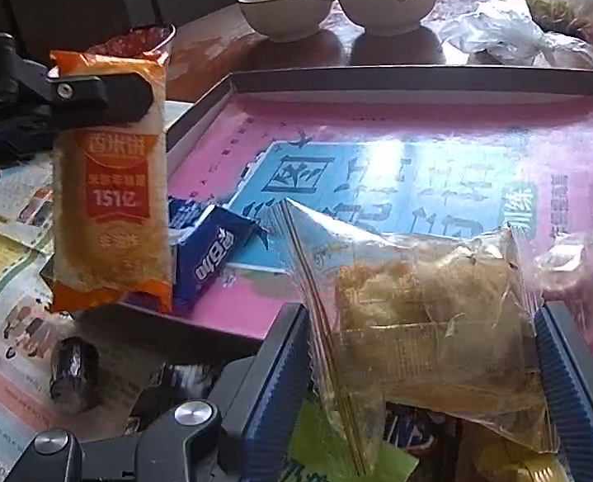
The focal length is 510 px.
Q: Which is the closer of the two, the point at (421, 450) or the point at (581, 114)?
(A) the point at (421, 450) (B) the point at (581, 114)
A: (A) the point at (421, 450)
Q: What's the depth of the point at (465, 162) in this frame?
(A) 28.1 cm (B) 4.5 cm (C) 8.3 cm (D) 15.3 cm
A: (A) 28.1 cm
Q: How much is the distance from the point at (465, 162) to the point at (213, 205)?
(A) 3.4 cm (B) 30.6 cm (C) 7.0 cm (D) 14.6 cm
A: (D) 14.6 cm
